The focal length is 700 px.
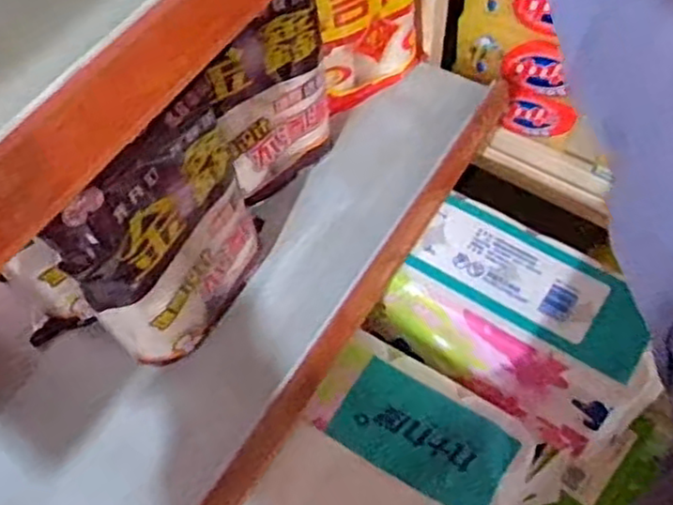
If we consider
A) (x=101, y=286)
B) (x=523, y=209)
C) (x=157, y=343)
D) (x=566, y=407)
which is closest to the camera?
(x=101, y=286)

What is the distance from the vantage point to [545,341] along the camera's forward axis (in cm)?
60.7

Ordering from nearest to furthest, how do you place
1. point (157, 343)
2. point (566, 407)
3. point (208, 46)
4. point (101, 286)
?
point (208, 46)
point (101, 286)
point (157, 343)
point (566, 407)

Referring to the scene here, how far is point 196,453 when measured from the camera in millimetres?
534

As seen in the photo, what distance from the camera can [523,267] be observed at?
64.9 cm

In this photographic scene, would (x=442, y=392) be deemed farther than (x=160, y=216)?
Yes

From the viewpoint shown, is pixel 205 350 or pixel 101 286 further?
pixel 205 350

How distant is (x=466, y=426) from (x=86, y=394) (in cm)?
33.6

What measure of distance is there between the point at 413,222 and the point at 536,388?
193mm

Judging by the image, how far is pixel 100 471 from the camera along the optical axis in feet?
1.72

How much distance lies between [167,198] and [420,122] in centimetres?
34.5

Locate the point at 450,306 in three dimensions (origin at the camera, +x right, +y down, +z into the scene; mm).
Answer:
(104, 49, 634)

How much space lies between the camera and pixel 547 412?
66.3 cm

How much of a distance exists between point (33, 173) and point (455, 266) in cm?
43.8

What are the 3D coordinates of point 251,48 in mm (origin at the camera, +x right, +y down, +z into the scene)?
(-65, -155, 534)

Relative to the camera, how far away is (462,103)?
0.71 meters

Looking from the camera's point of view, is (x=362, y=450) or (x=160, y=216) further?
(x=362, y=450)

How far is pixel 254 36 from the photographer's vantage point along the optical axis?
532 mm

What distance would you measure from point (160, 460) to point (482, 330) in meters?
0.29

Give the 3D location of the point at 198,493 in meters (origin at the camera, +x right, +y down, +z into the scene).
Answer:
(-0.102, 0.178, 0.522)

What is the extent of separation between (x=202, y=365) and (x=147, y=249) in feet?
0.50

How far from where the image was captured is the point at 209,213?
51.1 centimetres

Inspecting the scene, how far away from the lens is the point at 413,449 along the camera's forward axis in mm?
652
